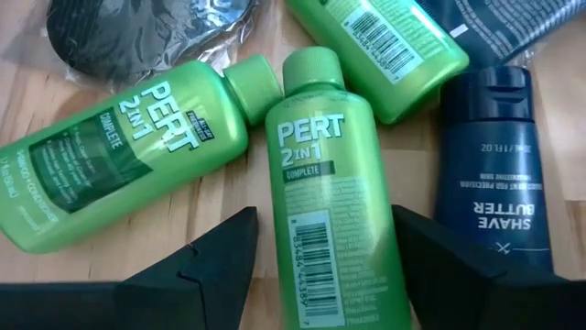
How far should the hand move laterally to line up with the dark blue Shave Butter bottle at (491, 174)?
0.050 metres right.

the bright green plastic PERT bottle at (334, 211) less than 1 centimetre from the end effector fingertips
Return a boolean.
False

